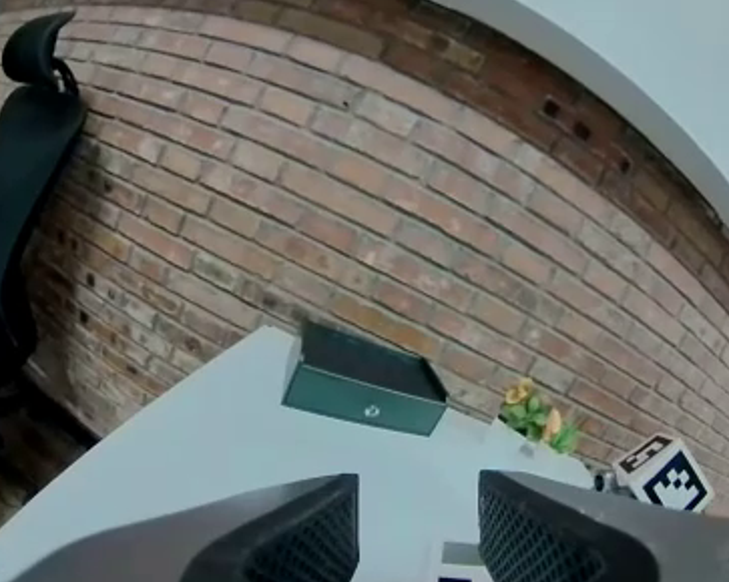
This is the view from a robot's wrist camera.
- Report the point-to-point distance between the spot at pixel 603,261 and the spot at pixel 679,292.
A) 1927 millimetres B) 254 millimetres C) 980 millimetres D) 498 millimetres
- B
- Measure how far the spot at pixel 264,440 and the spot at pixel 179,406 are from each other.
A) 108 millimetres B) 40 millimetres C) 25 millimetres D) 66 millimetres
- A
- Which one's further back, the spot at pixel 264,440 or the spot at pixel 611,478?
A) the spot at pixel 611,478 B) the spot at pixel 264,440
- B
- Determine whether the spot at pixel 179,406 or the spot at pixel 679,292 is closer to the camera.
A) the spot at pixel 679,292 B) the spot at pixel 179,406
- B
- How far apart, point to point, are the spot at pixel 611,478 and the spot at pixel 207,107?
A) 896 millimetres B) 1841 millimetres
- A
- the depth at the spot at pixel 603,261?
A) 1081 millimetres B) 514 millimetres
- B
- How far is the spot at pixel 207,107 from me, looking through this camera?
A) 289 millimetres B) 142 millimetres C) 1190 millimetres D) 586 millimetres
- D
